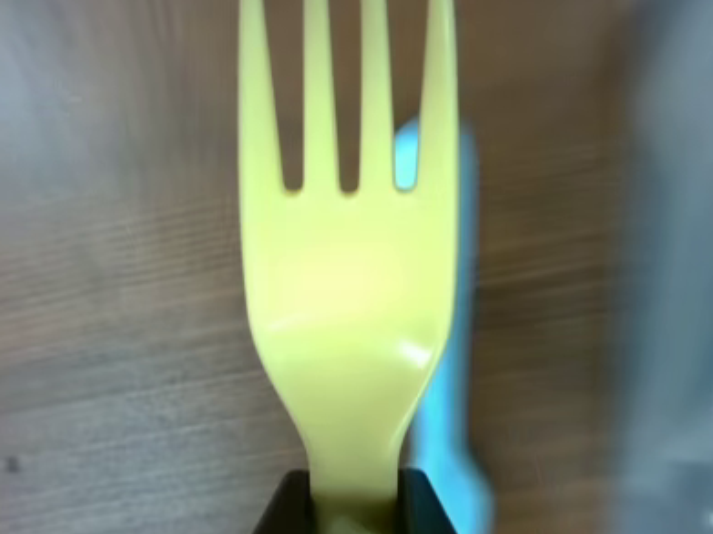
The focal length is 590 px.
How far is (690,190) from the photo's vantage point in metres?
0.172

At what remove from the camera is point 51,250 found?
0.557ft

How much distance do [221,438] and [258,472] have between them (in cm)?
1.8

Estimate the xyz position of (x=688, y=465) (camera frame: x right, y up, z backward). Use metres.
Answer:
(0.117, -0.070, -0.204)

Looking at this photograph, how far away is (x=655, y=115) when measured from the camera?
16.5 centimetres

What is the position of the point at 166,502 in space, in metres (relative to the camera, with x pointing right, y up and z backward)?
(-0.065, -0.081, -0.200)

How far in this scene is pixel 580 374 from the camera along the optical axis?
0.190 m

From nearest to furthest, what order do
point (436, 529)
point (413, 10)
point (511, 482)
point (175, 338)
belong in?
1. point (436, 529)
2. point (413, 10)
3. point (175, 338)
4. point (511, 482)

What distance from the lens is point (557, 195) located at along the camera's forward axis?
0.171m

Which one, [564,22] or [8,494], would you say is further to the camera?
[8,494]

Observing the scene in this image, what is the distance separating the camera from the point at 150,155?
163 mm

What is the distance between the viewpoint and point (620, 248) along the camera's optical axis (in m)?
0.177

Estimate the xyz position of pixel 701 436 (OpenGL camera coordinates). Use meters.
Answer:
(0.119, -0.059, -0.200)

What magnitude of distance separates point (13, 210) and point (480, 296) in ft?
0.448

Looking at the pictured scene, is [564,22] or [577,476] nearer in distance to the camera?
[564,22]

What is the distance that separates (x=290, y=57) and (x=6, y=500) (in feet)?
0.566

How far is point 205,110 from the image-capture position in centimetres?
16.0

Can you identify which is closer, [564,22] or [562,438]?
[564,22]

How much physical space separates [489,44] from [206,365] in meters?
0.124

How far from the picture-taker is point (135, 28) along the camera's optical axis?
15.3 centimetres

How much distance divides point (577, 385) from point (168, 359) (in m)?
0.131

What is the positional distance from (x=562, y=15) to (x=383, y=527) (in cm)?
13.6

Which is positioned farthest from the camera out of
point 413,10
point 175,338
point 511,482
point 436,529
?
point 511,482
